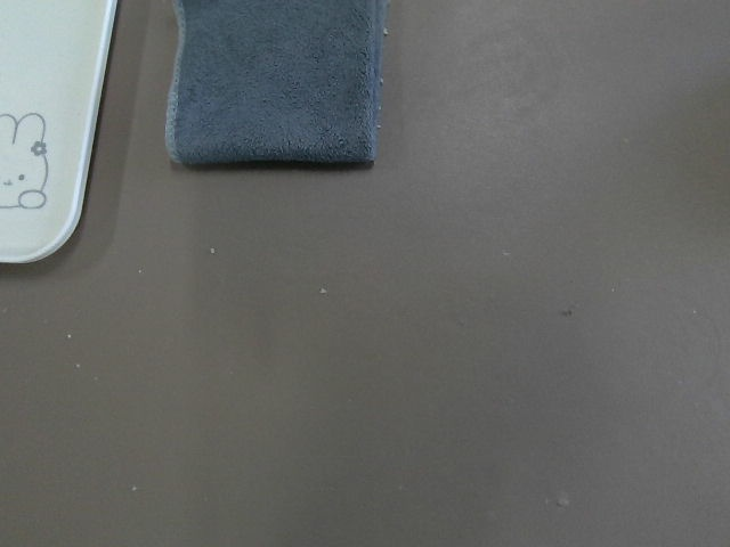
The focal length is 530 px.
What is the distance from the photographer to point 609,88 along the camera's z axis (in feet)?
0.99

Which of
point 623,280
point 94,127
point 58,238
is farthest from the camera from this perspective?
point 94,127

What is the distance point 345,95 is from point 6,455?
0.28m

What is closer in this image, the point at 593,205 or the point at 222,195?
the point at 593,205

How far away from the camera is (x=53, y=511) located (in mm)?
289

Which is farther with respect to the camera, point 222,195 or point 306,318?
point 222,195

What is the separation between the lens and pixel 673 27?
30.4 cm

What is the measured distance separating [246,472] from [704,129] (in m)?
0.31

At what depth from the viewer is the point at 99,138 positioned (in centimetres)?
33.2

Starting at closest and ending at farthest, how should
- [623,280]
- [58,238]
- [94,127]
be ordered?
[623,280]
[58,238]
[94,127]

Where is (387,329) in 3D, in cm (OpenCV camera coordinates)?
(1.1, 3.2, 28.9)

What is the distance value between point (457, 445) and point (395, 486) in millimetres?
39

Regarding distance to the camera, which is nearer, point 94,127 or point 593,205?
point 593,205

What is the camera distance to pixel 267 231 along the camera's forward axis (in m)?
0.31

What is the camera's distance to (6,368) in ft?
1.01

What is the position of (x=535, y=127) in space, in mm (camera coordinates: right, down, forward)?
(97, -83, 302)

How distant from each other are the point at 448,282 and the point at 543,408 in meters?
0.08

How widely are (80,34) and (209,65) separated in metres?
0.10

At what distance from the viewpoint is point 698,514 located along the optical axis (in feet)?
0.83

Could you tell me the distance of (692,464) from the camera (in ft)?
0.85

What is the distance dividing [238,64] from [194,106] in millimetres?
38

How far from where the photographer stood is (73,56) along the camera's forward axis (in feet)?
1.13

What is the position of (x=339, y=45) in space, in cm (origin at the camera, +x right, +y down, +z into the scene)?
(-1.6, -13.5, 31.5)
